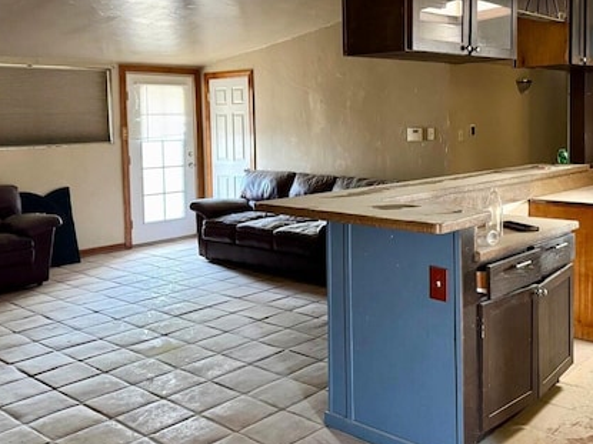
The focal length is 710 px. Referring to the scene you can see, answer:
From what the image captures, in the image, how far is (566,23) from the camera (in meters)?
4.36

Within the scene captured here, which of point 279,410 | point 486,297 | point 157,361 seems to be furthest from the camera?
point 157,361

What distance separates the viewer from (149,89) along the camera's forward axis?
8.06 meters

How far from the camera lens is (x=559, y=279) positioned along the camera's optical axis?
10.4ft

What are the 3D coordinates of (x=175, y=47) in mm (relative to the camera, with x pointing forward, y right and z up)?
(7281, -1215, 1755)

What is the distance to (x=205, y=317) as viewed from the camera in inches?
198

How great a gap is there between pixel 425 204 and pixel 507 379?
2.70ft

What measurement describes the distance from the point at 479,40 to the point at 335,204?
121 centimetres

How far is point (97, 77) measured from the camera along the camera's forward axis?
765 centimetres

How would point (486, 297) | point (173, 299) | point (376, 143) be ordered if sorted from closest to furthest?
1. point (486, 297)
2. point (173, 299)
3. point (376, 143)

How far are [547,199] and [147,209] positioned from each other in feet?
16.5

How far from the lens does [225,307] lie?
5282mm

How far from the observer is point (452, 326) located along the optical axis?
259 cm

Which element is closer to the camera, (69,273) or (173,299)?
(173,299)

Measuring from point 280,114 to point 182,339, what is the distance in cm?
370

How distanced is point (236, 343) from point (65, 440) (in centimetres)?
144

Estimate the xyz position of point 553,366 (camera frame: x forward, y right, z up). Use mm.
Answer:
(3218, 1199, -674)

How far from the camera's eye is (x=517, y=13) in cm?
381

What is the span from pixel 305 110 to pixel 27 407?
459cm

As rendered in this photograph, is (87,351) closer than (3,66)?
Yes

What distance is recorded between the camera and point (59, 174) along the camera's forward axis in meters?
7.32

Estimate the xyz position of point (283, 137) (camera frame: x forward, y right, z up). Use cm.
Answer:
(767, -13, 91)

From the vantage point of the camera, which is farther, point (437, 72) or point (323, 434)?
point (437, 72)
